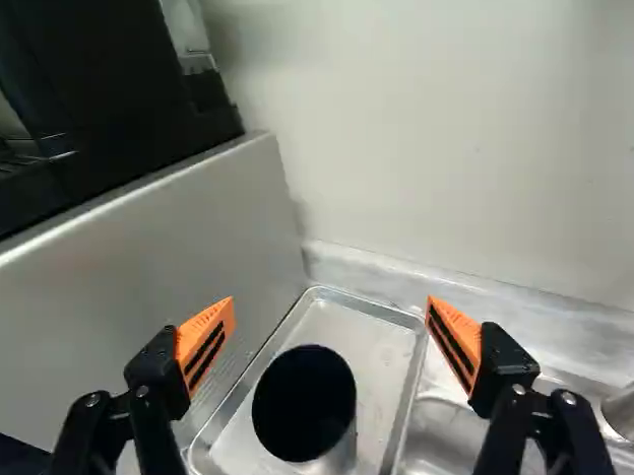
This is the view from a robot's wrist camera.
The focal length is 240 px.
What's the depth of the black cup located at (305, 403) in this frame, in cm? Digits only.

26.9

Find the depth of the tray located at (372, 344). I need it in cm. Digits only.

39.7

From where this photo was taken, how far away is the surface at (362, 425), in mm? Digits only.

305

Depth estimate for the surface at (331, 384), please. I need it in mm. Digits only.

247

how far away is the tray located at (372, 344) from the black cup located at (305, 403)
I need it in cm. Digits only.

16.6

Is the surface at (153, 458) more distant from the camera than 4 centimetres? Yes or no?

Yes.

